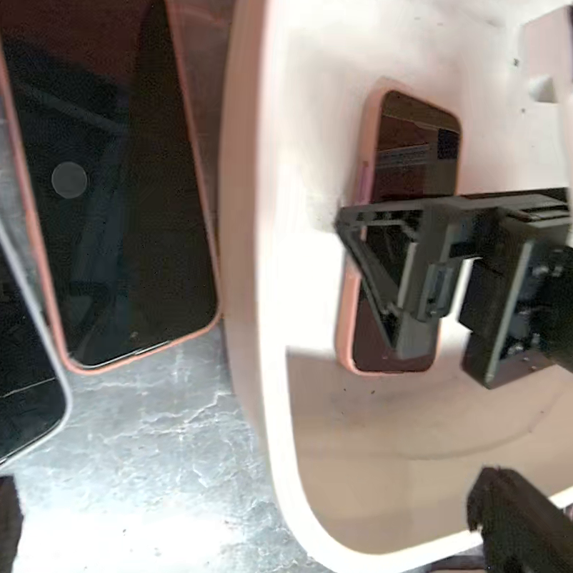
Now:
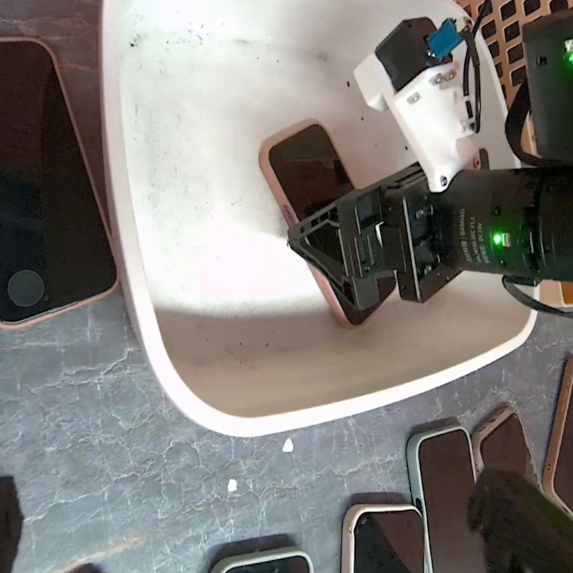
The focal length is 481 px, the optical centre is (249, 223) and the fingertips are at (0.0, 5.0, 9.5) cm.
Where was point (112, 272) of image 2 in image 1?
[210, 298]
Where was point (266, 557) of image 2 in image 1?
out of view
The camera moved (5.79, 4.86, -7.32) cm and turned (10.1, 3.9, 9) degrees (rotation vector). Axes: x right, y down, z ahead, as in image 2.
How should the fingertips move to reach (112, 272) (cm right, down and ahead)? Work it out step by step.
In image 1: (210, 298)
Lens distortion: small
With the camera's turn undone = (210, 298) rotated by (-10.1, -3.9, -9) degrees = (194, 397)
Parallax in y = 397 − 272 = 125 px
Pixels from centre = 397 − 223 = 174 px
Depth = (focal length × move down − pixels from centre × move ahead) / parallax = (481 × 4.86 − 174 × (-7.32)) / 125 = (2337.66 − (-1273.68)) / 125 = 3611.34 / 125 = 28.9 cm
Right of the camera = (x − centre x) × depth / focal length = (112 − 249) × 28.9 / 481 = -8.2 cm
Down from the camera = (y − centre y) × depth / focal length = (272 − 223) × 28.9 / 481 = 2.9 cm
Offset = (right, down, depth) − fingertips = (-8.2, 2.9, 28.9) − (0.0, 5.0, 9.5) = (-8.2, -2.1, 19.4) cm
Between the fingers? no
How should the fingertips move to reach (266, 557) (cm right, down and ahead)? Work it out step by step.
In image 1: out of view, so can't triangulate
Depth by eye ≈ 29.6 cm
Right of the camera ≈ 1.0 cm
Down from the camera ≈ 19.3 cm
Offset = (right, down, depth) − fingertips = (1.0, 19.3, 29.6) − (0.0, 5.0, 9.5) = (1.0, 14.3, 20.1) cm
Between the fingers? no
